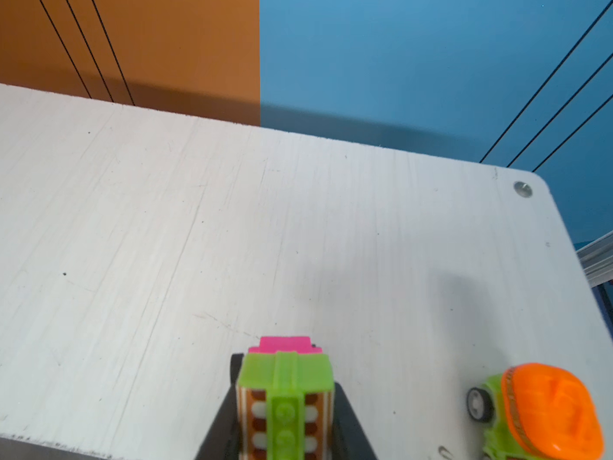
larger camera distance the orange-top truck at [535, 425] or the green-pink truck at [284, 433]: orange-top truck
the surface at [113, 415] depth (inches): 4.7
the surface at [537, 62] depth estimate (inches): 12.7
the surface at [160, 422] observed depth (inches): 4.7
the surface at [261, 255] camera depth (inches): 6.5
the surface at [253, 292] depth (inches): 6.1
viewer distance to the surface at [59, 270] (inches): 5.8
